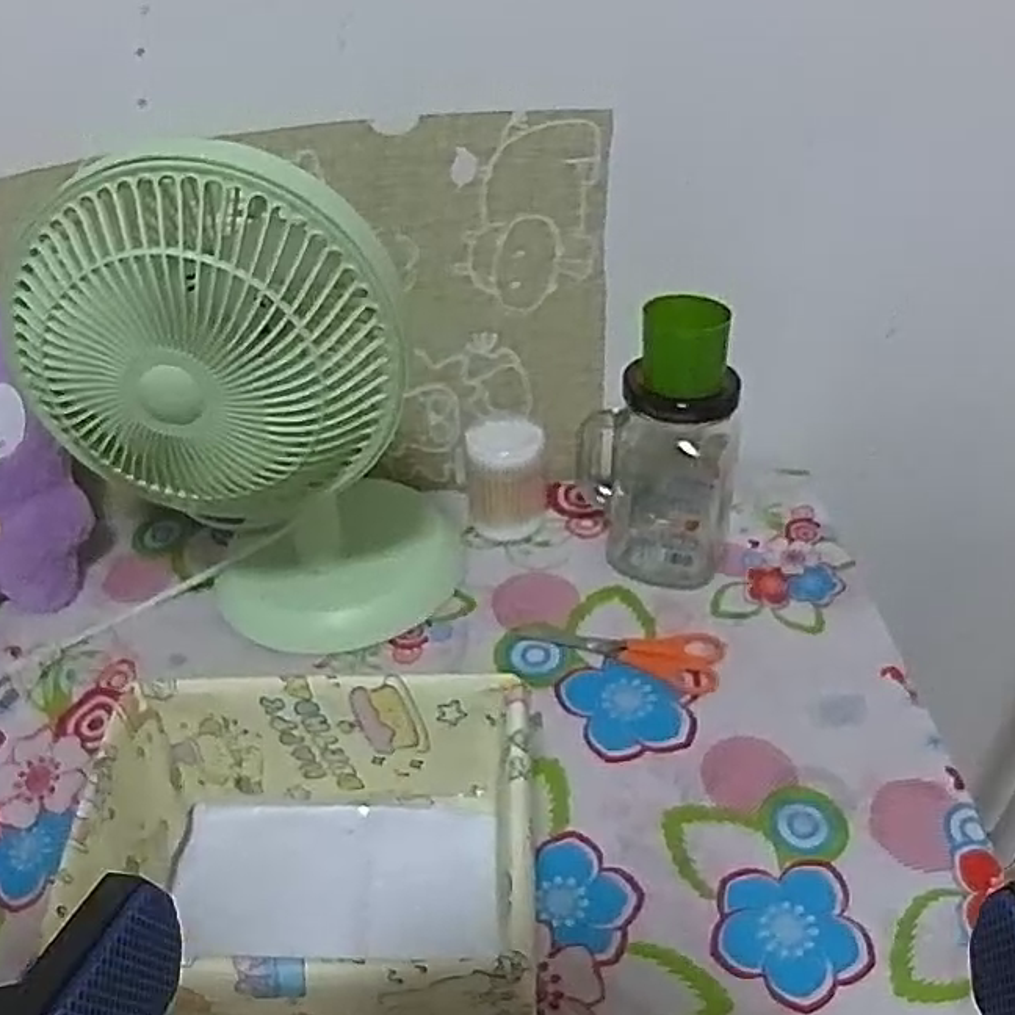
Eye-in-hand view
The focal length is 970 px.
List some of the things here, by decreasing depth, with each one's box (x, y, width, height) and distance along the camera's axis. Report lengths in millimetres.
- orange-handled scissors: [562, 631, 163, 68]; 587 mm
- glass jar: [576, 360, 165, 229]; 582 mm
- green cup: [641, 293, 90, 108]; 528 mm
- green desk fan: [6, 141, 458, 514]; 400 mm

